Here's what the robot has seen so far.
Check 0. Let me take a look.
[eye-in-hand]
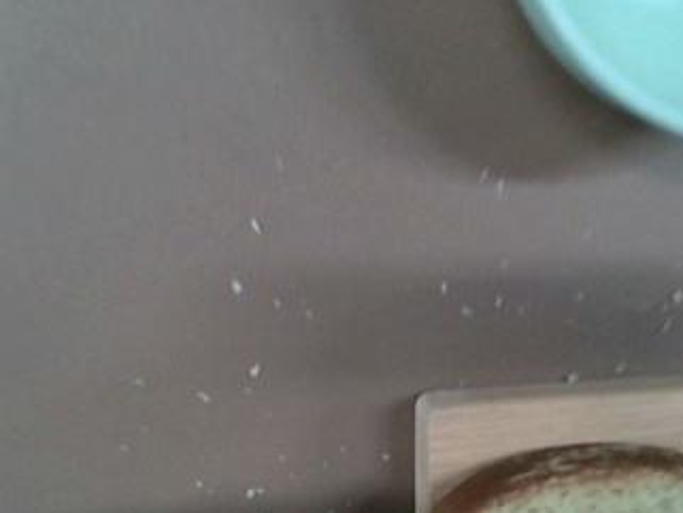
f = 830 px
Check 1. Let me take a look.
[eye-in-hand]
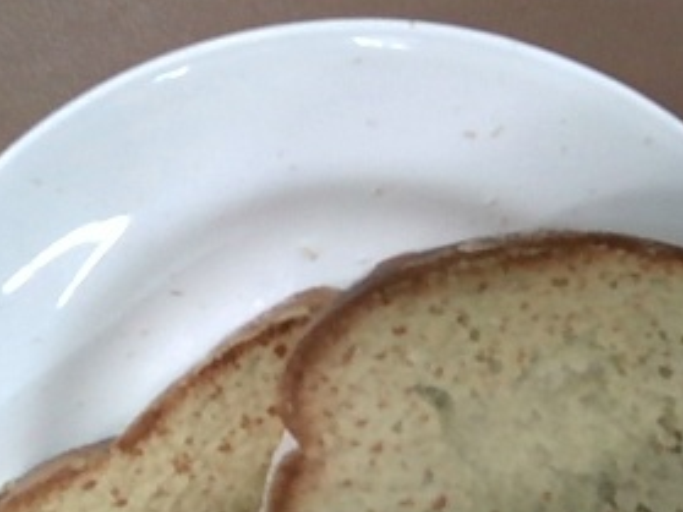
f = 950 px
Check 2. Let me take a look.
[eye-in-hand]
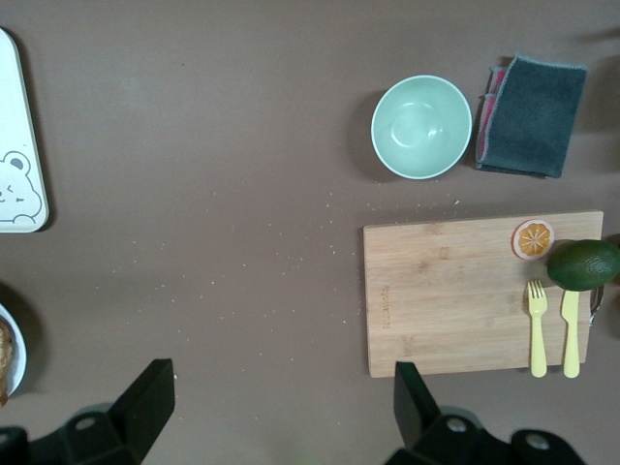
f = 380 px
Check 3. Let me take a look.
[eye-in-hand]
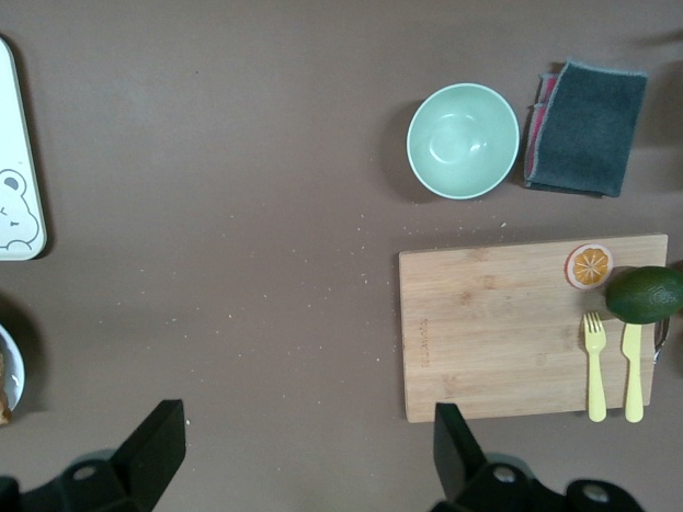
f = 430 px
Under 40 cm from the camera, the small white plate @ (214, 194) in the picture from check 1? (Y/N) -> Y.
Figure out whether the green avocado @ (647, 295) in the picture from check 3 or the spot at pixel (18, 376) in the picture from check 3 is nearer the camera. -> The green avocado @ (647, 295) in the picture from check 3 is closer.
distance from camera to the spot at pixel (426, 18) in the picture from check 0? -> Depth: 21.9 cm.
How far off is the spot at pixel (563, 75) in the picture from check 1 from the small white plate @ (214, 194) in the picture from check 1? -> My estimate is 7.8 cm.
